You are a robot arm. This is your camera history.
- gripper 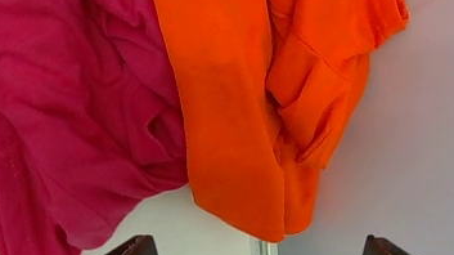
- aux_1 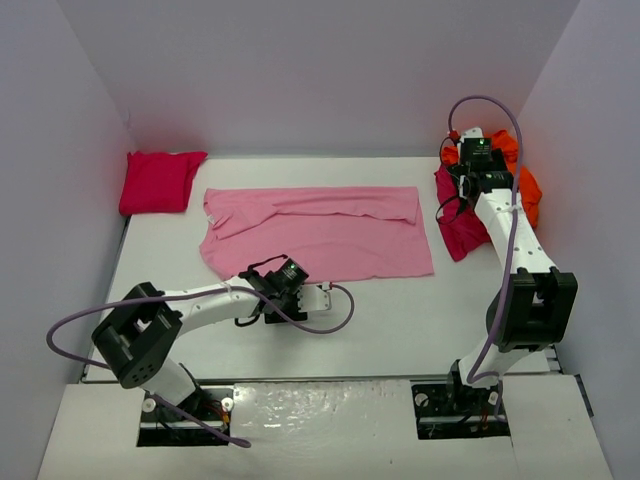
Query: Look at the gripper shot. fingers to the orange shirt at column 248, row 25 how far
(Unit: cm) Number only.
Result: 18.6
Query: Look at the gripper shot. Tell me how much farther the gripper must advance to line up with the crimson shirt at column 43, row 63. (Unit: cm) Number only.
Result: 15.4
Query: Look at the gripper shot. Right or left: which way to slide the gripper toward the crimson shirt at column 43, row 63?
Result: left
